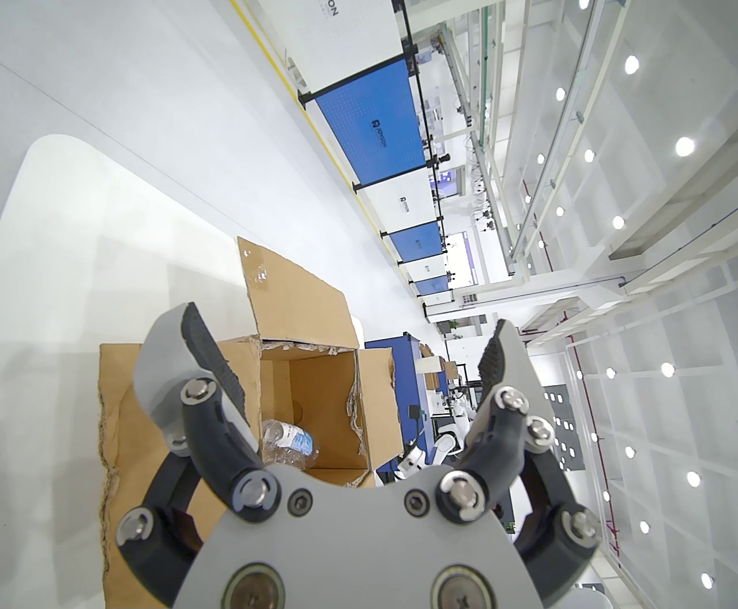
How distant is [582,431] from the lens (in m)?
6.91

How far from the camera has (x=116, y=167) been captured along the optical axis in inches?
12.43

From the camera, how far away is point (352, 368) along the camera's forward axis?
56.1cm

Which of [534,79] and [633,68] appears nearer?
[633,68]

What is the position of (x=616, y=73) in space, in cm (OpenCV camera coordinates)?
(391.7, -362.1, 369.6)

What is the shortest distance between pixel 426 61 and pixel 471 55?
1396 mm

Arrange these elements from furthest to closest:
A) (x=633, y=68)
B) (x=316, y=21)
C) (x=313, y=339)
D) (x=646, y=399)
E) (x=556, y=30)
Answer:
(x=646, y=399) > (x=556, y=30) > (x=633, y=68) > (x=316, y=21) > (x=313, y=339)

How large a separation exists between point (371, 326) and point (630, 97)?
5.12 meters

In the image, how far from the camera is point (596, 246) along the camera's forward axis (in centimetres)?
526.7

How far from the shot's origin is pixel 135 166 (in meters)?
1.04

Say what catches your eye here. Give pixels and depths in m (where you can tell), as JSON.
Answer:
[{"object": "white ceiling", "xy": [663, 260]}, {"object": "blue bench", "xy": [410, 351], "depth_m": 1.334}]

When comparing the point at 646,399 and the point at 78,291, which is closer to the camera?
the point at 78,291

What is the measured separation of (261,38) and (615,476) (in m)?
10.60

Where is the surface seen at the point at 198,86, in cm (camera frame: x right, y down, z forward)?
(-86.5, -121.1, 140.0)

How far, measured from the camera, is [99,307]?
27.8 centimetres

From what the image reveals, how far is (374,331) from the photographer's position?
349.4cm

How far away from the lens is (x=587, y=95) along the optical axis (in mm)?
3399

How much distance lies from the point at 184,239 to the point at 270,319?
221 mm
